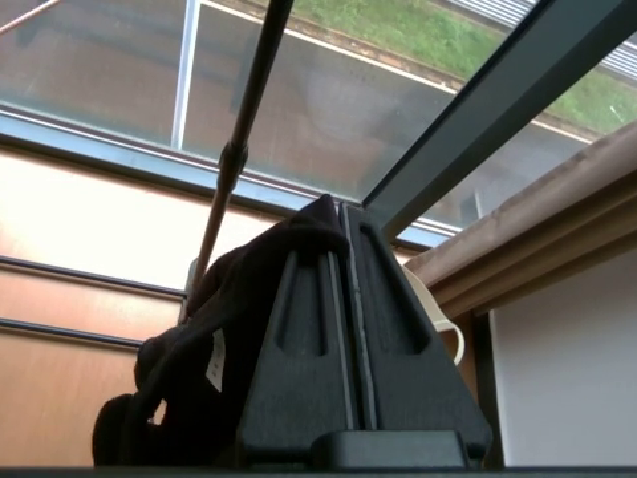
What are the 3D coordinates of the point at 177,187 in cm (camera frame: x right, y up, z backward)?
(-46.3, 16.8, -140.7)

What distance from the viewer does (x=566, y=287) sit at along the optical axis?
1236 mm

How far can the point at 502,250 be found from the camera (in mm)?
1116

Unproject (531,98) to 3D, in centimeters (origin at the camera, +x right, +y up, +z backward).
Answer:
(41.3, 27.1, -84.0)

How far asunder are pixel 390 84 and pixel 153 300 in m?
0.88

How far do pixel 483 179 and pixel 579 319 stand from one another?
0.47m

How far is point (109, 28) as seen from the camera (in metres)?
1.03

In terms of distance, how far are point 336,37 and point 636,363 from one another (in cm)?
101.1

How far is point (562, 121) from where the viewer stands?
3.527 ft

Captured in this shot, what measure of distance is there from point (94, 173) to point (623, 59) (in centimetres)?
142.2

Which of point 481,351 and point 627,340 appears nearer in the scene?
point 627,340

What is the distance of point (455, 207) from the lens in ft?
4.86

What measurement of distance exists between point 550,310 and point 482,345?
0.965 ft

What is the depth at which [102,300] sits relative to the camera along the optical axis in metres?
1.18

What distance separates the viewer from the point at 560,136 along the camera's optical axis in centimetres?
111.2

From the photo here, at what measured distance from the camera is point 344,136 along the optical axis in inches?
50.94

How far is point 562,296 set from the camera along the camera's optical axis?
1.24 meters

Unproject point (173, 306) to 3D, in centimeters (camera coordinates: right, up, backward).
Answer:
(-42.1, -19.6, -124.1)

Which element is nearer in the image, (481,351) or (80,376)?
(80,376)

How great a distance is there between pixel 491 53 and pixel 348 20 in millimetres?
338
